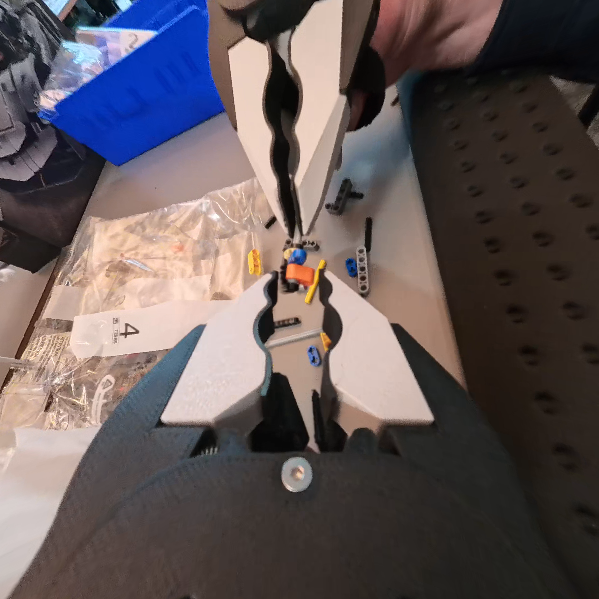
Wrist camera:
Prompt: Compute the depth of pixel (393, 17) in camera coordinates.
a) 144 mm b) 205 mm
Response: a) 144 mm

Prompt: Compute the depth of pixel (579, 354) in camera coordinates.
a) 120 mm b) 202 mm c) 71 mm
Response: a) 120 mm

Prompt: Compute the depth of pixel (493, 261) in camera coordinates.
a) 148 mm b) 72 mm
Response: a) 148 mm

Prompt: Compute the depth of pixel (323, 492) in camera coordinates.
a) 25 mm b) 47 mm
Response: b) 47 mm

